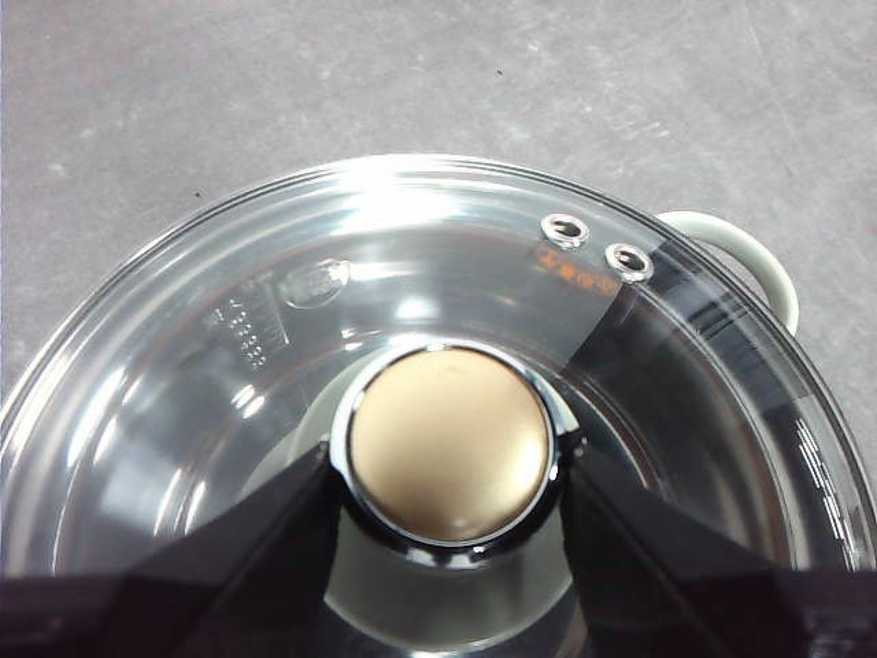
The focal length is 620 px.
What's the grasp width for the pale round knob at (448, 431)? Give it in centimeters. My estimate is 3.5 cm.
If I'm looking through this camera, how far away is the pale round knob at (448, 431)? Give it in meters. 0.110 m.
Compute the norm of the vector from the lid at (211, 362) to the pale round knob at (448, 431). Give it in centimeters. My estimate is 10.3 cm.
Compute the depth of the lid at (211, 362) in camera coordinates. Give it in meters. Somewhere near 0.185 m.
